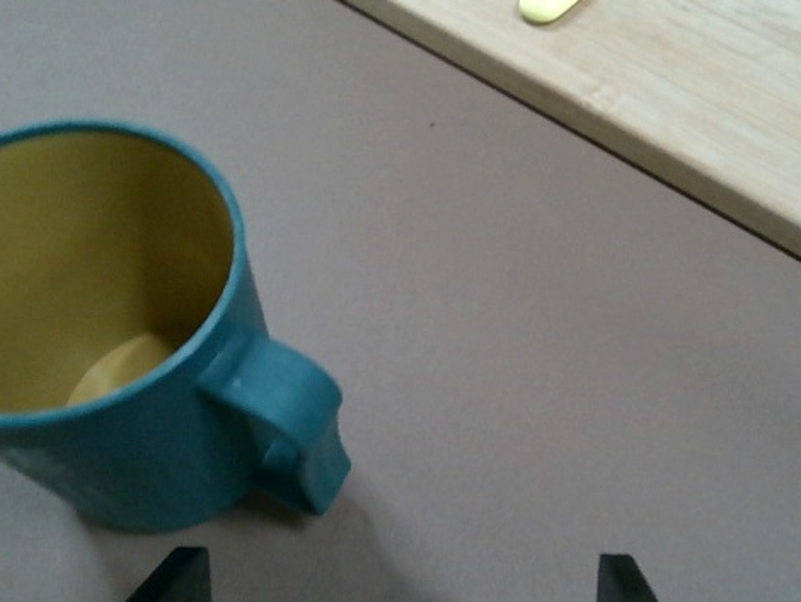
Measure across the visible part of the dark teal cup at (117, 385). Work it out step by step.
Real size ≈ 11.6 cm
Opposite edges: (86, 121), (134, 529)
Apparent size = √((134 - 86)² + (529 - 121)²) = 411 px
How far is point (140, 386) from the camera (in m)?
0.131
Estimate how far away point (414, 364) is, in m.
0.245
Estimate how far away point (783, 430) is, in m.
0.243
